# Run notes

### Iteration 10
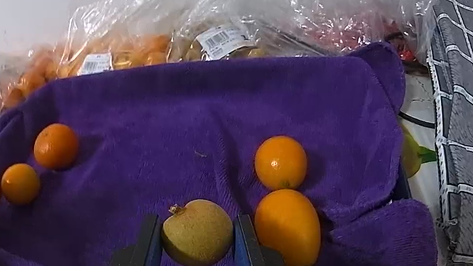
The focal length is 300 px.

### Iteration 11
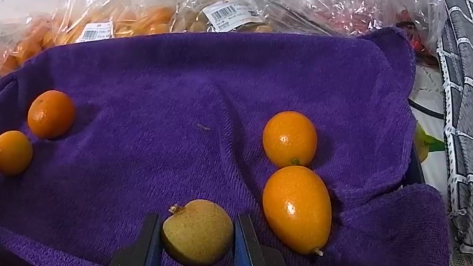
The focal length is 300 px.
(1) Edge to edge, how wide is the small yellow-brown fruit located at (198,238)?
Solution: 1 inch

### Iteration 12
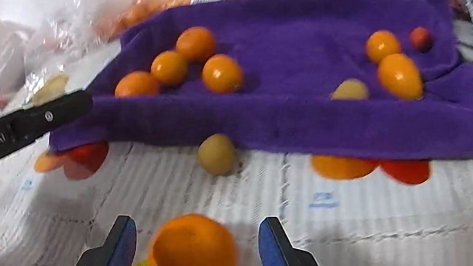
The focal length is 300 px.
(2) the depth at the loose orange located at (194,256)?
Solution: 5 inches
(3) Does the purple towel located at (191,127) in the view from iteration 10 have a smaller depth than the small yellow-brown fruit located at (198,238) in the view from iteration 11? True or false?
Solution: False
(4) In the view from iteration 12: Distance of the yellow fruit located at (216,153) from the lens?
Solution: 7 inches
